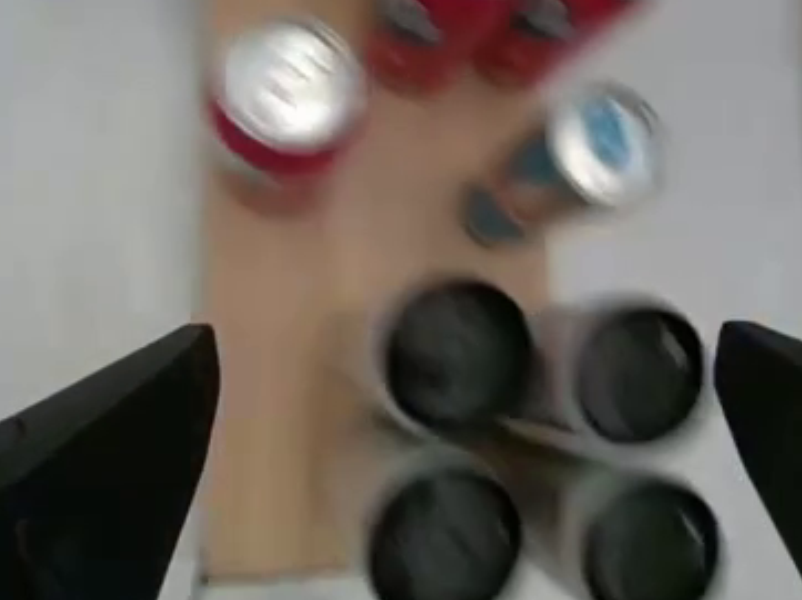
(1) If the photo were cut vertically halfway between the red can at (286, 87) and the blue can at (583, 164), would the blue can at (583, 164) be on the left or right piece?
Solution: right
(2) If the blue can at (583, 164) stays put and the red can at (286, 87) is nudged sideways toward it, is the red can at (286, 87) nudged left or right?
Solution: right
